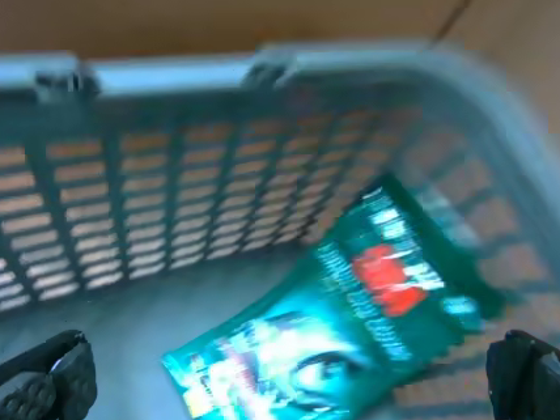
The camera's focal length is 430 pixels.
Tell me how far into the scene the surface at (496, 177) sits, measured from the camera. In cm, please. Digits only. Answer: 27.7
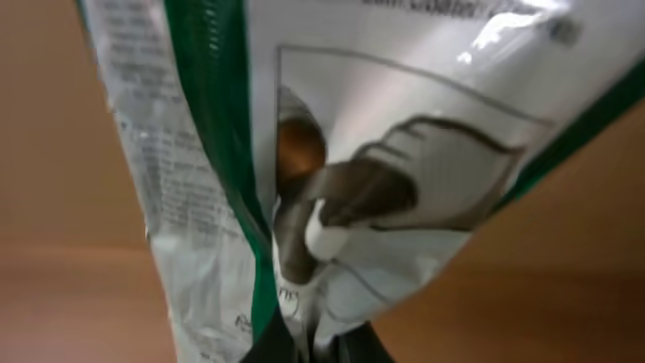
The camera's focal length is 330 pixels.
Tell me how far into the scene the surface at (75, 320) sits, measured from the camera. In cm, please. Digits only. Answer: 48.2
